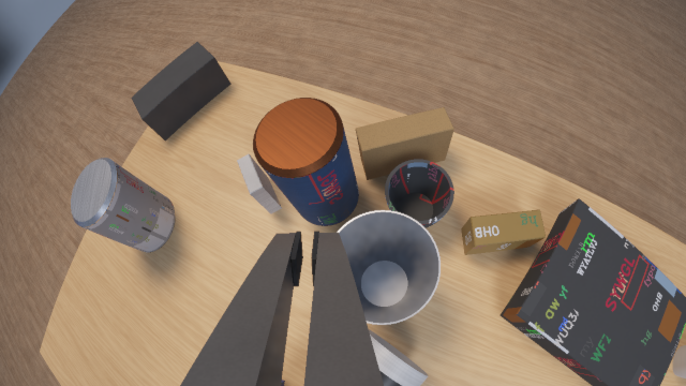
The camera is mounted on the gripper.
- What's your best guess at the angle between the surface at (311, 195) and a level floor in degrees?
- 90°.
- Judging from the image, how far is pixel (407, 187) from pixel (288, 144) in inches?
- 5 inches.
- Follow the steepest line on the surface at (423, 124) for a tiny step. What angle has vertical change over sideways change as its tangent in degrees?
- 0°.
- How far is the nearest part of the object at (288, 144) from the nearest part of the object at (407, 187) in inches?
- 1 inch.
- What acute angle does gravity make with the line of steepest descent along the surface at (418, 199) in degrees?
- 89°.
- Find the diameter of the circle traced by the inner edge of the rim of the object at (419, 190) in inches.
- 2 inches.
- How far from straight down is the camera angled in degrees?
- 23°.
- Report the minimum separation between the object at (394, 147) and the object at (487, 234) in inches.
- 3 inches.
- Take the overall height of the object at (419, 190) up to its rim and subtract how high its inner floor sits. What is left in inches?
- 2 inches.
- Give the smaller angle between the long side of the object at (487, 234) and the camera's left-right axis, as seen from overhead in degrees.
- 2°.
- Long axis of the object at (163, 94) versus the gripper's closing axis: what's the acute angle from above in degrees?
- 41°.
